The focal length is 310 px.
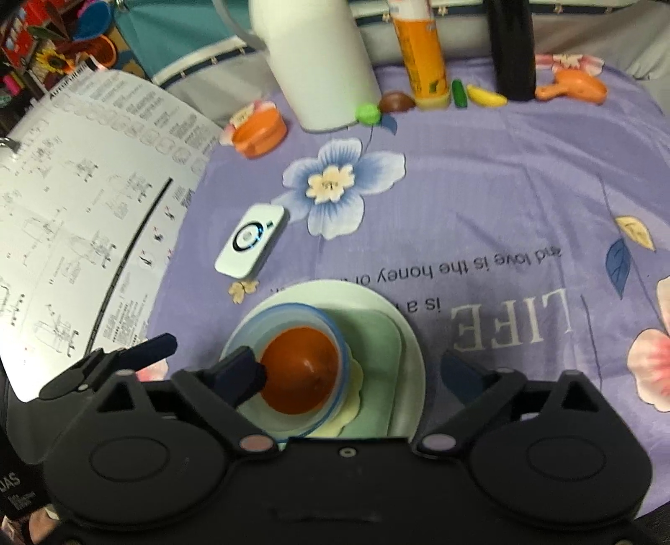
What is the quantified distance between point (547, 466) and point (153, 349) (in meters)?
0.24

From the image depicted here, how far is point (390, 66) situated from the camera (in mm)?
454

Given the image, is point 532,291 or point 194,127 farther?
point 194,127

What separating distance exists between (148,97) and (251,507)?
75.8 centimetres

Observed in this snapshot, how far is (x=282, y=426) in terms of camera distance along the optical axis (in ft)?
0.62

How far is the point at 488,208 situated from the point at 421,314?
0.13m

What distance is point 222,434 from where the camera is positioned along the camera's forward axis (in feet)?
0.18

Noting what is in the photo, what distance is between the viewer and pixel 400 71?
44.8 cm

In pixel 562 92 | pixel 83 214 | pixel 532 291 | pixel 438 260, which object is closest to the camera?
pixel 532 291

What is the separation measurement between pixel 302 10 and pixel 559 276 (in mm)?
406

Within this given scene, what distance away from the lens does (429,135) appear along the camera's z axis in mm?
355

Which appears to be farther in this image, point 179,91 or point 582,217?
point 179,91

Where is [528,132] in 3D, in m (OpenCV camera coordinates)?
(0.223, -0.177, 0.306)

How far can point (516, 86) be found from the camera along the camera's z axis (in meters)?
0.32

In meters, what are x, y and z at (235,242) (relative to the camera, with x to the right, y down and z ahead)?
(-0.130, -0.039, 0.348)

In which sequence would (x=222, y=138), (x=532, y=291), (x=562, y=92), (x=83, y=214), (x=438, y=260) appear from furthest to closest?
(x=222, y=138)
(x=83, y=214)
(x=562, y=92)
(x=438, y=260)
(x=532, y=291)

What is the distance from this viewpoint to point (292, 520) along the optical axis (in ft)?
0.12

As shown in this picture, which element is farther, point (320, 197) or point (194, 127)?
point (194, 127)

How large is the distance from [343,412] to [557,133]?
38.9 cm

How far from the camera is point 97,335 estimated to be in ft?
1.12

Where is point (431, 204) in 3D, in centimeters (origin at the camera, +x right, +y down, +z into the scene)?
(8.6, -7.2, 30.2)

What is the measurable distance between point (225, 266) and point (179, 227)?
0.22m

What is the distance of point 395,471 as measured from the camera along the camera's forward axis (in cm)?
4.8
